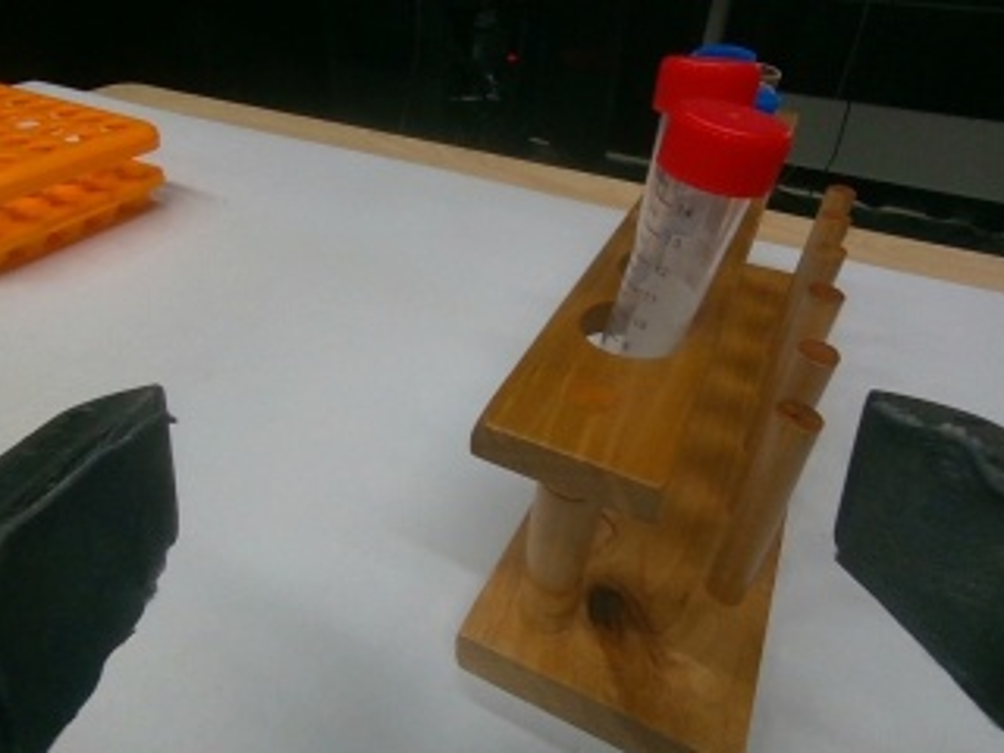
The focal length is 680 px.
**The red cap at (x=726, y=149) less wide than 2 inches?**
yes

